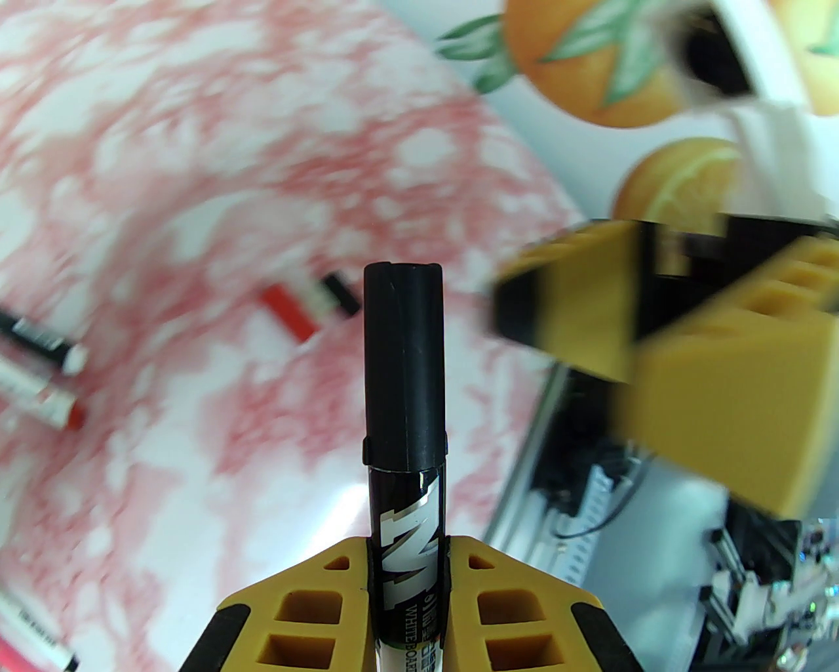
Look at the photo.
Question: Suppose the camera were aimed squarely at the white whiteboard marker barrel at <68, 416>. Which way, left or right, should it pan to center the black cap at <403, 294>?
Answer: right

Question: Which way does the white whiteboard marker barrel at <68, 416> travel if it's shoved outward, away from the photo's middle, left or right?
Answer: left

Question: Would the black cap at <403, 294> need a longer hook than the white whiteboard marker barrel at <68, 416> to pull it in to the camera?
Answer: no

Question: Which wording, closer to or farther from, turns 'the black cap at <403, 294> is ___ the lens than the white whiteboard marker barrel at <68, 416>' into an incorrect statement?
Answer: farther from

